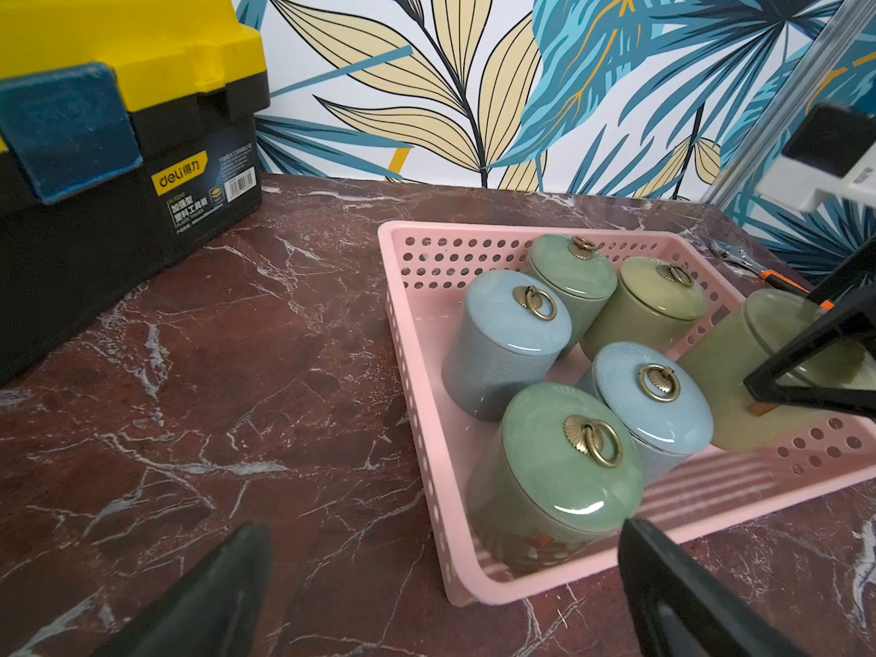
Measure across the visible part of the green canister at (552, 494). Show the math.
Real size ≈ 10.9 cm
Edge pixels: (511, 568), (603, 403)
Size in pixels = sqrt((603 - 511)^2 + (568 - 403)^2) = 189 px
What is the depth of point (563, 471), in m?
0.183
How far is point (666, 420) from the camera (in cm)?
21.7
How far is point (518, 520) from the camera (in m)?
0.195
